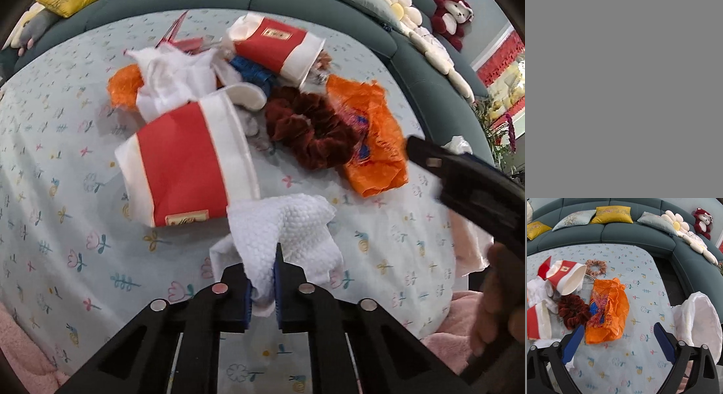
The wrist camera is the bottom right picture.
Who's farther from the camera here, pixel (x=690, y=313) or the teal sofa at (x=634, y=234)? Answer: teal sofa at (x=634, y=234)
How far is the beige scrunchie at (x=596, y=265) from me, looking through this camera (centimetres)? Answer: 28.0
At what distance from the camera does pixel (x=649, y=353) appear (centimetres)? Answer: 16.4
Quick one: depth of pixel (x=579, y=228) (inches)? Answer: 24.3
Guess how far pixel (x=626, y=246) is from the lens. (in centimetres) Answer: 38.3
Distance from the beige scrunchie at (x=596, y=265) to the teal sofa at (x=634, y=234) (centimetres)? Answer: 60.7
